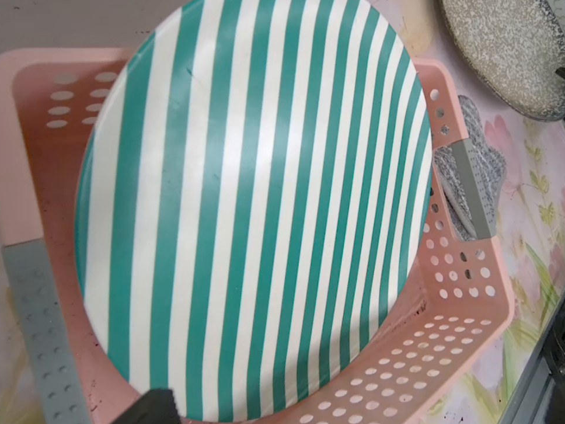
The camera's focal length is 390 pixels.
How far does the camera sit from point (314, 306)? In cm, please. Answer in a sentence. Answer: The camera is separated from point (314, 306) by 27.1 cm.
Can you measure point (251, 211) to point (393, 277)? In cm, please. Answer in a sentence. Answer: As the crow flies, point (251, 211) to point (393, 277) is 15.1 cm.
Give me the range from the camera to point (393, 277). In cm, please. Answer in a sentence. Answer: Relative to the camera, point (393, 277) sits at a depth of 31.7 cm.
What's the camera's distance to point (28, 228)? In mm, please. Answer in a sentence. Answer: Along the camera's viewing axis, point (28, 228) is 154 mm out.
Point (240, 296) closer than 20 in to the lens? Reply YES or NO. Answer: YES
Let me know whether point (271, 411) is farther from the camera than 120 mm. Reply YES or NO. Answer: YES
